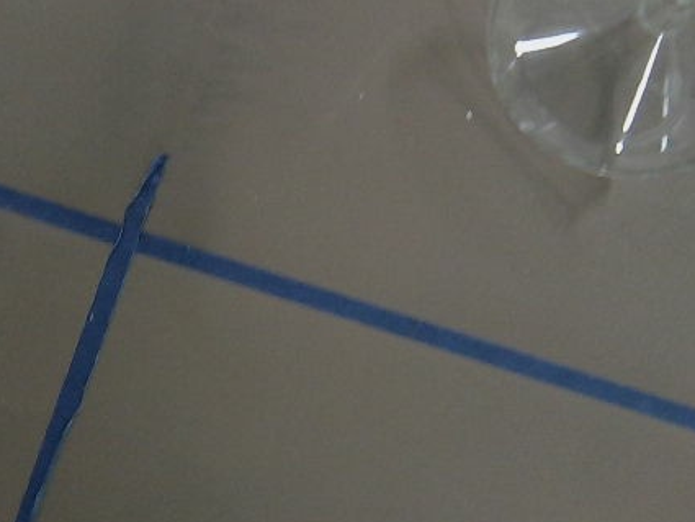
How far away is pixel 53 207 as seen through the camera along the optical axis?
0.31 meters

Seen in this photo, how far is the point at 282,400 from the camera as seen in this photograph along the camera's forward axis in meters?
0.31

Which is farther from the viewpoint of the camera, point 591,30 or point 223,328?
point 591,30

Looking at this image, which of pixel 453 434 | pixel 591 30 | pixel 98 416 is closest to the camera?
pixel 98 416

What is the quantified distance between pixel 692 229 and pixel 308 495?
0.676 ft

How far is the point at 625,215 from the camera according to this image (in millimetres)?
349

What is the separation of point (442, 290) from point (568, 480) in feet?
0.31

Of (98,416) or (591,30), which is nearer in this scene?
(98,416)

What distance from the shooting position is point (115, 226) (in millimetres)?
310

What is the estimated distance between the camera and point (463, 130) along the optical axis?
0.34m

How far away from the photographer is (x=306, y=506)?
30.4 cm

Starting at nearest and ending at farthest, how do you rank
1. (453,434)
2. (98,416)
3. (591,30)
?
(98,416)
(453,434)
(591,30)

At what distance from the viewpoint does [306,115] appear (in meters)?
0.33

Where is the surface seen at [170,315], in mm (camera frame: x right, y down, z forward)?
(-73, 22, 308)

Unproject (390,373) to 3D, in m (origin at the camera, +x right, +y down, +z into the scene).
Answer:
(0.018, 0.047, 0.319)

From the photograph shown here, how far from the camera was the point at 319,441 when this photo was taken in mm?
309

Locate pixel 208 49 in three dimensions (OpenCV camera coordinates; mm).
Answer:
(-61, -92, 332)

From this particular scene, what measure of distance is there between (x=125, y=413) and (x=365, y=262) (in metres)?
0.12

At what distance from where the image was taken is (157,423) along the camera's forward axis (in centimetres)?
30.0

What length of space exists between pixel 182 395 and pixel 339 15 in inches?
7.12

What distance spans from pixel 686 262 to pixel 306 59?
19.0 centimetres

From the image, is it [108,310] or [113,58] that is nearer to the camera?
[108,310]
